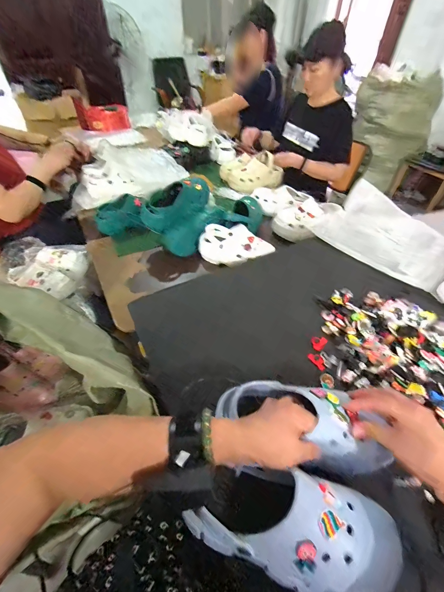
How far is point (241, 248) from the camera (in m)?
0.81
